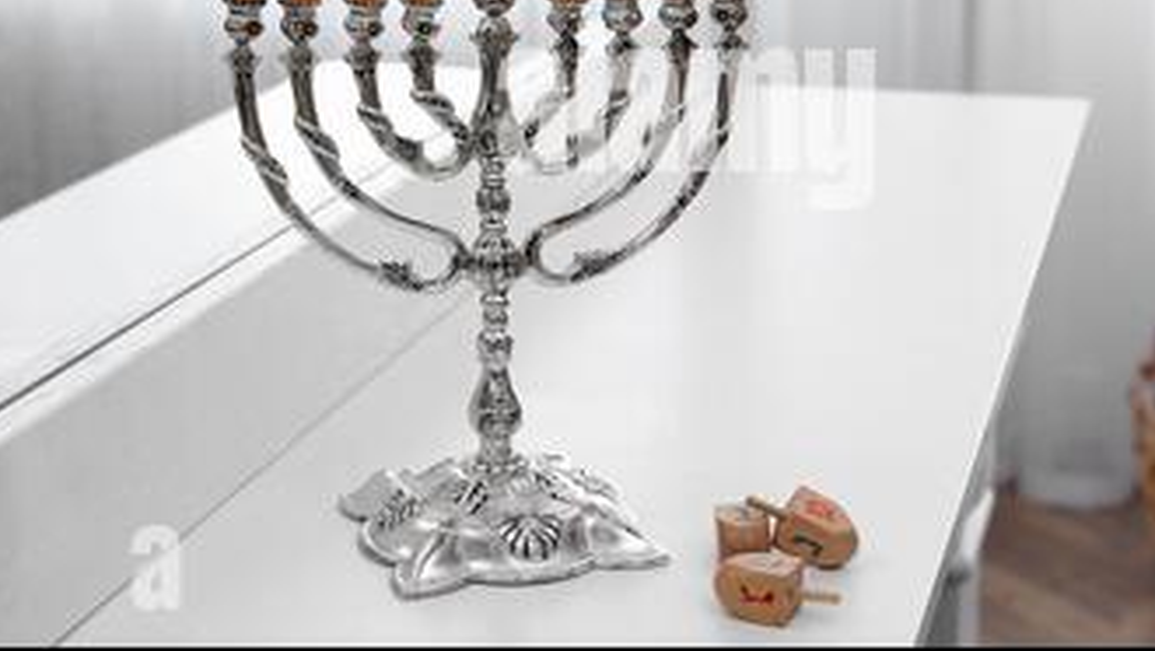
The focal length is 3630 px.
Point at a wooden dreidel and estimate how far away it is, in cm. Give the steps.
Location: (764, 589)
Edge pixels: (715, 579), (838, 600)
Span in pixels = √((838 - 715)² + (600 - 579)²) = 125 px
Actual span ≈ 5.5 cm
Distance from the camera = focal length · actual span / span in pixels = 3630 · 5.5 / 125 = 159.7 cm
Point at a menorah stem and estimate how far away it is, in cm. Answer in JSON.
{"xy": [495, 229], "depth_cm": 171.5}
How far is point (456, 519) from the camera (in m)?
1.676
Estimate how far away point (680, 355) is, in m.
1.960
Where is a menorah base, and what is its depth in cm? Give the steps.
Location: (495, 526)
Edge pixels: (344, 512), (666, 554)
Span in pixels = √((666 - 344)² + (554 - 512)²) = 325 px
Actual span ≈ 15.0 cm
Distance from the camera = focal length · actual span / span in pixels = 3630 · 15.0 / 325 = 167.5 cm
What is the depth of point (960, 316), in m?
2.020
